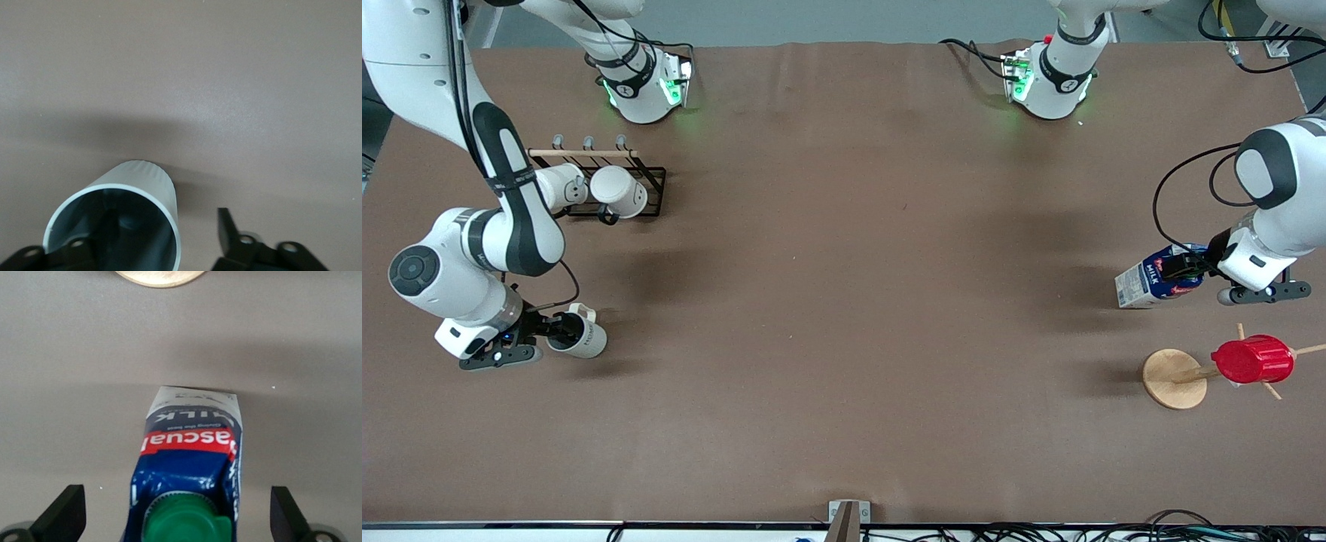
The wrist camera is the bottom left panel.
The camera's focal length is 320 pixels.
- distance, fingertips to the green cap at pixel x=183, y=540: 0.042 m.
